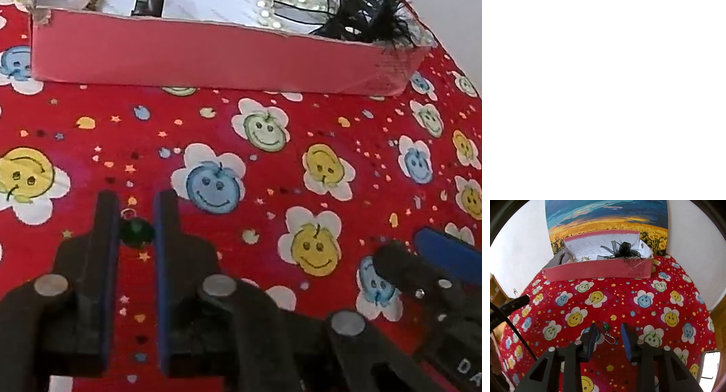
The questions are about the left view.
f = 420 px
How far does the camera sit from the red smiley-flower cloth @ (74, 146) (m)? Depth: 0.179 metres.
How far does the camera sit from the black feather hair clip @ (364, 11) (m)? Depth: 0.248 metres.
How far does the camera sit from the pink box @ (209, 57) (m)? Depth: 0.208 metres.
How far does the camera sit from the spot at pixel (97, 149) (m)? Depth: 0.184 metres.
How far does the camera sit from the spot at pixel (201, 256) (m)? Depth: 0.093 metres.
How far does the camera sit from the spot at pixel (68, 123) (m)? Depth: 0.184 metres.
